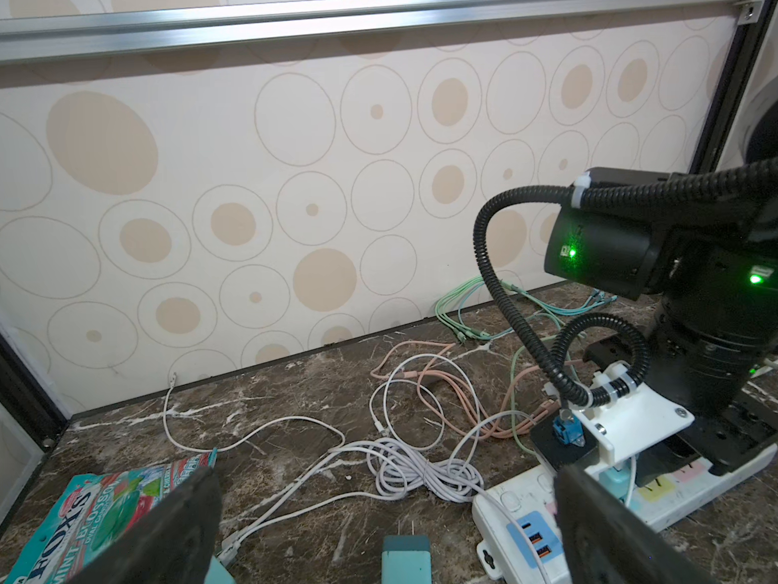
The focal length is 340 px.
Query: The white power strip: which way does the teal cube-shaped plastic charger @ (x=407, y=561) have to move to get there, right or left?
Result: right
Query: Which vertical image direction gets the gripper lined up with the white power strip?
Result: down
